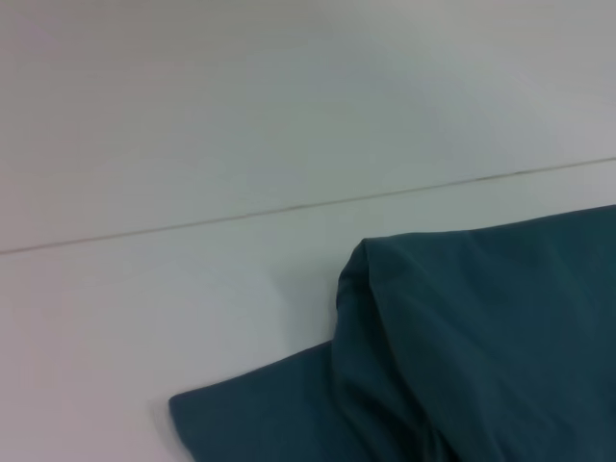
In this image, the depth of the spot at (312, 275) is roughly 12.6 inches.
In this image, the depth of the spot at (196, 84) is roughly 18.7 inches.
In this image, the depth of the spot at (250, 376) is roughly 10.4 inches.
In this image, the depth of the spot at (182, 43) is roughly 21.0 inches.
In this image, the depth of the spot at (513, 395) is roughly 10.2 inches.
